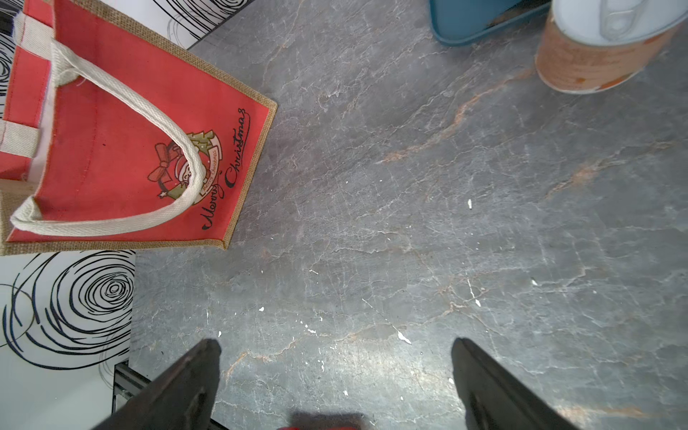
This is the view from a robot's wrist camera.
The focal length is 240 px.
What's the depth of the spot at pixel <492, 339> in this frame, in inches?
8.8
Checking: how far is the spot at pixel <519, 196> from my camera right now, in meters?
0.220
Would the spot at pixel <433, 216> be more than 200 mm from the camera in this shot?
yes
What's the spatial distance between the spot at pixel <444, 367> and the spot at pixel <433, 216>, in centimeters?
14.3
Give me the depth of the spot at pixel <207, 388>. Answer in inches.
3.4
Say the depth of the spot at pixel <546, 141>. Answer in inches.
8.4
